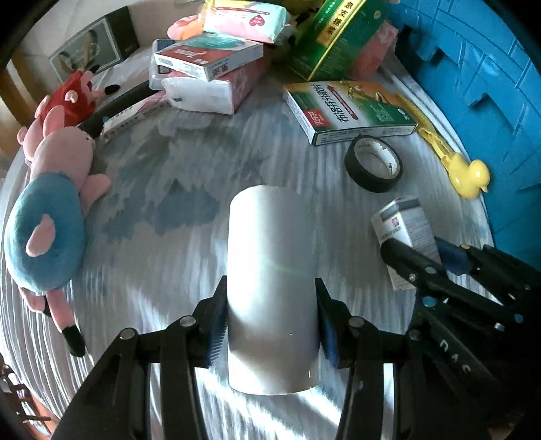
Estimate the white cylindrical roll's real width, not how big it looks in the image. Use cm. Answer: 4.1 centimetres
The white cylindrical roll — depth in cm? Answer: 7.3 centimetres
